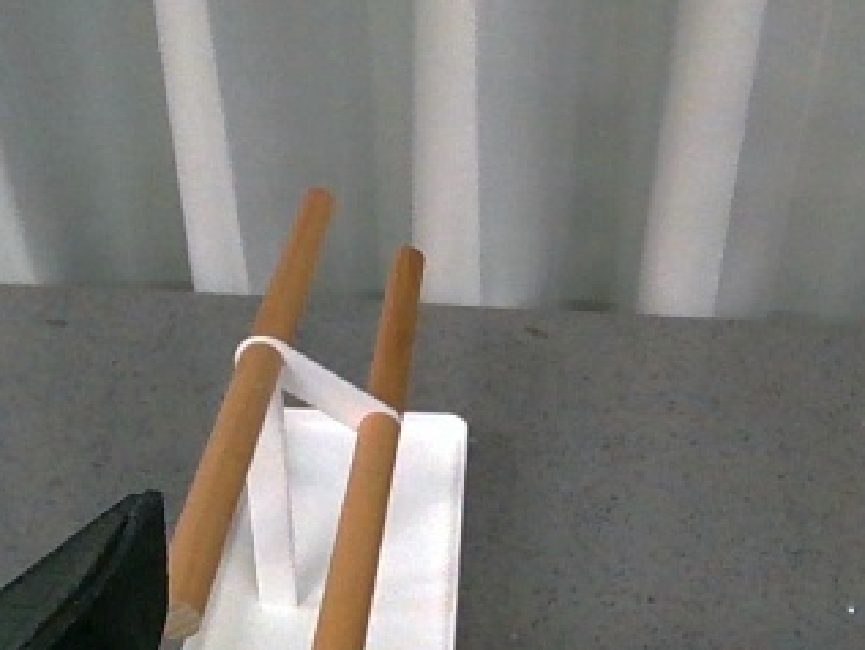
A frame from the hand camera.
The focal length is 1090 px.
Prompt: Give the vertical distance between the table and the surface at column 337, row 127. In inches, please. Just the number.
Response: 3.9

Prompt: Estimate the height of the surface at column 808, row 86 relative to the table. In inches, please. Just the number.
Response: 5.9

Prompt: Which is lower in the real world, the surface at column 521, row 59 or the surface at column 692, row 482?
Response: surface at column 692, row 482

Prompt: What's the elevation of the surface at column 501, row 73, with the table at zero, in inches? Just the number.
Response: 6.2

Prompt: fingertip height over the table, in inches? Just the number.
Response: 11.1

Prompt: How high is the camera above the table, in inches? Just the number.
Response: 13.9

